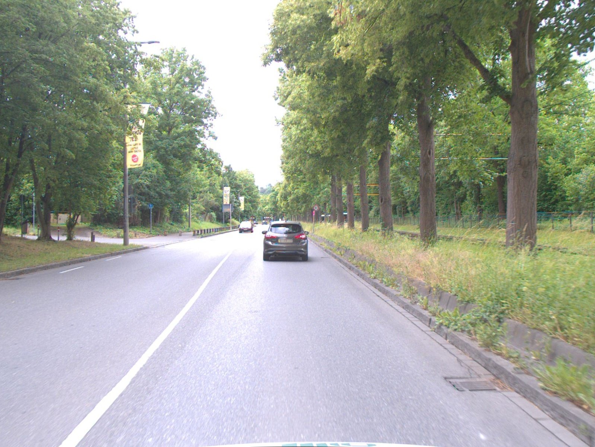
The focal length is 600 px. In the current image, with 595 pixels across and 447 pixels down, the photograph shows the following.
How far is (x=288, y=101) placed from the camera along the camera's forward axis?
78.3 ft

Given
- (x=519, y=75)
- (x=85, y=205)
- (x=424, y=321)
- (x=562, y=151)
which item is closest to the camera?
(x=424, y=321)

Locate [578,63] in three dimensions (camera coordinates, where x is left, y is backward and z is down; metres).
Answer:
(-4.49, -9.56, -2.43)

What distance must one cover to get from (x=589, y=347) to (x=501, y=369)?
104 cm

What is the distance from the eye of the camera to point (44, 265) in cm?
1998

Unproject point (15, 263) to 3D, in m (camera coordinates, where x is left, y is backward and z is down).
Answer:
(9.27, -19.73, 1.26)

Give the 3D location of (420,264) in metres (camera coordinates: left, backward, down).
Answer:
(-2.55, -12.50, 0.82)

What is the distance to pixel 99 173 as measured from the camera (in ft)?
103

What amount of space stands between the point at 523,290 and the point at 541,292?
0.62 meters

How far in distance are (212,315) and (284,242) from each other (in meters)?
12.9

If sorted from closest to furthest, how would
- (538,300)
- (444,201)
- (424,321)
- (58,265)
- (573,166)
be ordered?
(538,300) → (424,321) → (58,265) → (573,166) → (444,201)

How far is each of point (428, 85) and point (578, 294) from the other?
50.4 feet

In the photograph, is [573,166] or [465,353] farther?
[573,166]

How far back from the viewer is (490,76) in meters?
13.2

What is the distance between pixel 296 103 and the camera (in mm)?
24180

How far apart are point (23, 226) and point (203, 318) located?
44.3 metres

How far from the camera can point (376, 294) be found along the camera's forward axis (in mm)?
12887

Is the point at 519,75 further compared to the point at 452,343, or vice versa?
the point at 519,75

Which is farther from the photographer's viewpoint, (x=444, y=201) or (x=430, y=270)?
(x=444, y=201)

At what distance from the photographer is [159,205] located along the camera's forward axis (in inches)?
2300

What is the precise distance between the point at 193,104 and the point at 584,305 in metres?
59.3

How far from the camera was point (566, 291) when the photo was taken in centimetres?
698

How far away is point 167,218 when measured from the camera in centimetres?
7108
